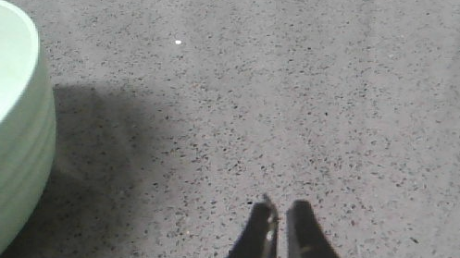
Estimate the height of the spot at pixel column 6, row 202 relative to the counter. 2.4 in.
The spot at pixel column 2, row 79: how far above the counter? 1.9 in.
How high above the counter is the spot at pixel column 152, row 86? 0.0 in.
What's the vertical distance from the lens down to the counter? 8.1 in.
